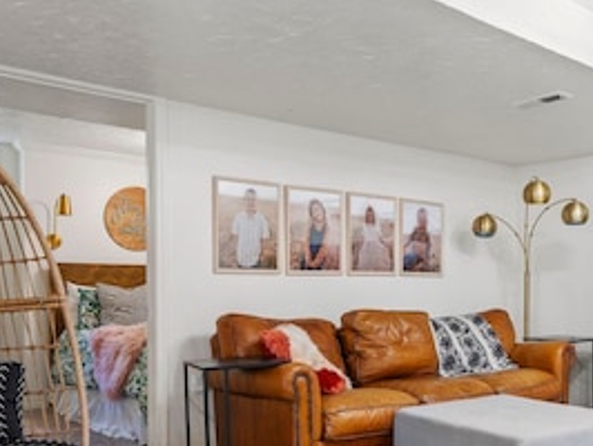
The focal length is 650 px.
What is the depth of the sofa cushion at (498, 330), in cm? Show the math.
Edge pixels: (477, 313), (511, 359)
Real size ≈ 43.8 cm
Apparent size = √((511 - 477)² + (359 - 313)²) = 57 px
Distance from the camera = focal length × real size / apparent size = 650 × 43.8 / 57 = 499.5 cm
